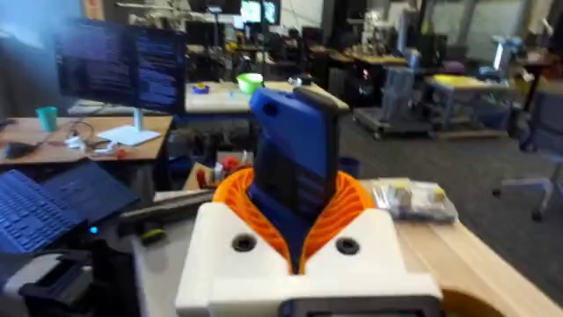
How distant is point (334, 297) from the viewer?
98 mm

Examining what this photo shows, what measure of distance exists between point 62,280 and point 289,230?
1.085 ft

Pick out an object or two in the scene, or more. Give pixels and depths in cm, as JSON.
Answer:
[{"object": "blue handle", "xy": [295, 151], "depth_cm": 16.2}]

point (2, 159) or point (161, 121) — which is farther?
point (161, 121)

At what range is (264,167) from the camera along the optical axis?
0.549ft

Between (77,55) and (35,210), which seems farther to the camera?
(77,55)

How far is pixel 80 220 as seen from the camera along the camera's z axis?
0.710 meters

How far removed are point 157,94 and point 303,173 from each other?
132.4 centimetres

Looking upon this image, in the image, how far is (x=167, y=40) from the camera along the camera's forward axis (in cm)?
127.3

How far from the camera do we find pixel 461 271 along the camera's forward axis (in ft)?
2.180

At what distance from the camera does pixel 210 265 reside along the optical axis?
0.398ft

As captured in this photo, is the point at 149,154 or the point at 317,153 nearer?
the point at 317,153

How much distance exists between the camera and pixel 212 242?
13.2 centimetres

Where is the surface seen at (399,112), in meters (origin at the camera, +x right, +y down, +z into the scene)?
(1.435, -0.523, 4.036)

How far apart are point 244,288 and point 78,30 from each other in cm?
155.4

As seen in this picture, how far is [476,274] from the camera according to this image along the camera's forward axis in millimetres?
658

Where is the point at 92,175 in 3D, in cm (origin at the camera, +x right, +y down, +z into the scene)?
(-55.3, 6.2, 92.3)

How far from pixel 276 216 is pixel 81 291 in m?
0.296
